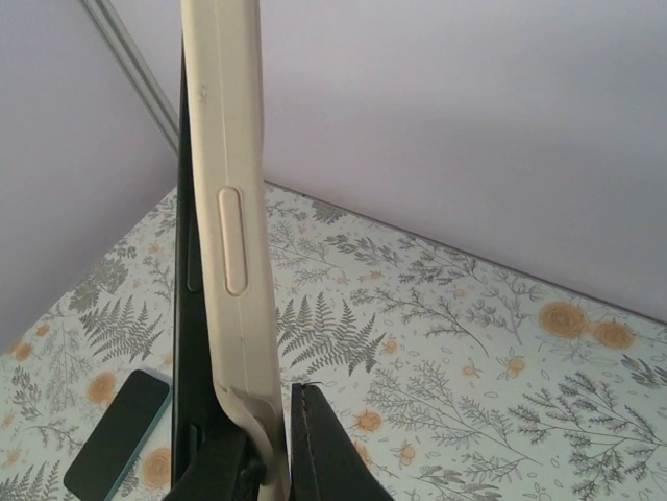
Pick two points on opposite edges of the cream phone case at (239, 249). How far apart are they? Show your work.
Physical size ≈ 1.1 cm
Opposite edges: (202, 252), (267, 248)
Apparent size = sqrt((267 - 202)^2 + (252 - 248)^2) = 65 px
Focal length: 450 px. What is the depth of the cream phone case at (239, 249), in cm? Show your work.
Distance from the camera = focal length * physical size / apparent size = 450 * 1.1 / 65 = 7.6 cm
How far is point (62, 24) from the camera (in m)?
0.63
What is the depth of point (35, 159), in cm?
66.7
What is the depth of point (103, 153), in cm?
73.8
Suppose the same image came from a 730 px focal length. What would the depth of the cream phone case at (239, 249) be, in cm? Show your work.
Distance from the camera = focal length * physical size / apparent size = 730 * 1.1 / 65 = 12.4 cm
